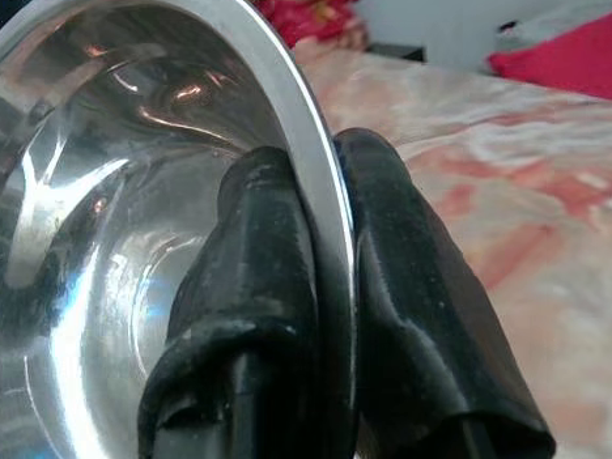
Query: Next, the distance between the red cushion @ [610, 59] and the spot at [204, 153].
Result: 88.7 centimeters
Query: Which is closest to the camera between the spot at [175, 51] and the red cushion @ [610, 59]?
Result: The spot at [175, 51]
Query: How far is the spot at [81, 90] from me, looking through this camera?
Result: 13.2 centimeters
